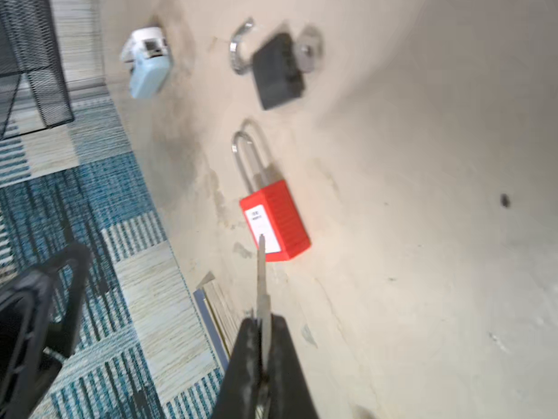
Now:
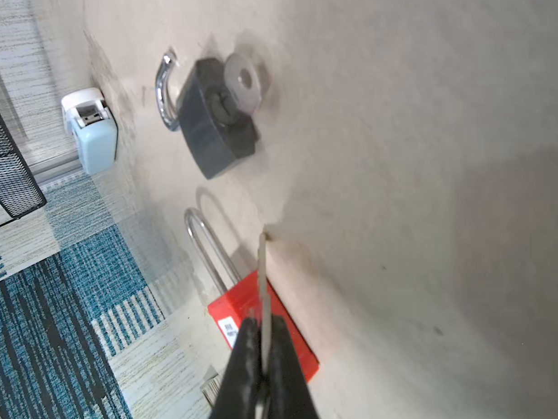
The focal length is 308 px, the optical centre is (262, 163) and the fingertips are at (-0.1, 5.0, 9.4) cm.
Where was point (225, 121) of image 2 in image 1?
[288, 73]
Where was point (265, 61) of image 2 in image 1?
[322, 44]
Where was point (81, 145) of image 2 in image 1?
[141, 73]
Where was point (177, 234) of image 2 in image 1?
[210, 157]
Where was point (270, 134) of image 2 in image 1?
[313, 87]
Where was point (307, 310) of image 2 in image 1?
[311, 207]
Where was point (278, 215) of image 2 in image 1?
[307, 142]
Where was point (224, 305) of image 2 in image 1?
[257, 197]
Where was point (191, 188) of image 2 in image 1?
[239, 118]
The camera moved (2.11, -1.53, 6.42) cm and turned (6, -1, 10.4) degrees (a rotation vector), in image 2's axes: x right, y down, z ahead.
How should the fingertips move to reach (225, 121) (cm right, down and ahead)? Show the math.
In image 1: (288, 73)
Lens distortion: small
Without the rotation = (288, 73) rotated by (-6, 1, -10.4) degrees = (279, 103)
Disparity in x = 279 - 225 = 54 px
Pixels from centre = 279 - 262 = 17 px
Depth = (focal length · move right - pixels from centre · move ahead) / disparity = (308 · 2.11 - 17 · 6.42) / 54 = (649.88 - 109.14) / 54 = 540.74 / 54 = 10.0 cm
Right of the camera = (x - centre x) · depth / focal length = (225 - 262) · 10.0 / 308 = -1.2 cm
Down from the camera = (y - centre y) · depth / focal length = (121 - 163) · 10.0 / 308 = -1.4 cm
Offset = (right, down, depth) - fingertips = (-1.2, -1.4, 10.0) - (-0.1, 5.0, 9.4) = (-1.1, -6.4, 0.6) cm
Between the fingers? no
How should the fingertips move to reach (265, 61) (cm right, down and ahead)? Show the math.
In image 1: (322, 44)
Lens distortion: small
Without the rotation = (322, 44) rotated by (-6, 1, -10.4) degrees = (306, 70)
Disparity in x = 306 - 265 = 41 px
Pixels from centre = 306 - 262 = 44 px
Depth = (focal length · move right - pixels from centre · move ahead) / disparity = (308 · 2.11 - 44 · 6.42) / 41 = (649.88 - 282.48) / 41 = 367.4 / 41 = 9.0 cm
Right of the camera ≈ 0.1 cm
Down from the camera ≈ -2.8 cm
Offset = (right, down, depth) - fingertips = (0.1, -2.8, 9.0) - (-0.1, 5.0, 9.4) = (0.2, -7.8, -0.4) cm
Between the fingers? no
